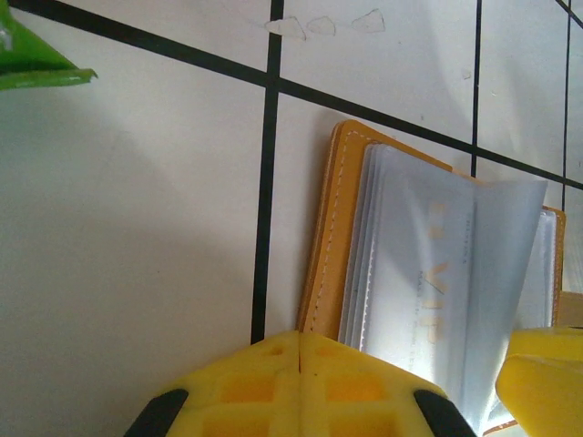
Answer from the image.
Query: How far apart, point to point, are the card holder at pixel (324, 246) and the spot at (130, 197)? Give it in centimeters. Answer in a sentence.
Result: The distance is about 4.8 centimeters.
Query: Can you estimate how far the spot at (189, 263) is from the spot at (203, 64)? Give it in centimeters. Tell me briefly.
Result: Roughly 4.6 centimeters.
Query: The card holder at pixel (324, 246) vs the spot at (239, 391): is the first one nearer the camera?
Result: Nope
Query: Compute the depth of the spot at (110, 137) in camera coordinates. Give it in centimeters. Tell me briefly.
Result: Looks like 7.1 centimeters.
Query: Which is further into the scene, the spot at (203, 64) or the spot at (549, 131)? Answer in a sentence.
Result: It would be the spot at (549, 131).
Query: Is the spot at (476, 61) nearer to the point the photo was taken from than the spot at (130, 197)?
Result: Nope
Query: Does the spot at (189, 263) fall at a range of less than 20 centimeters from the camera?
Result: Yep
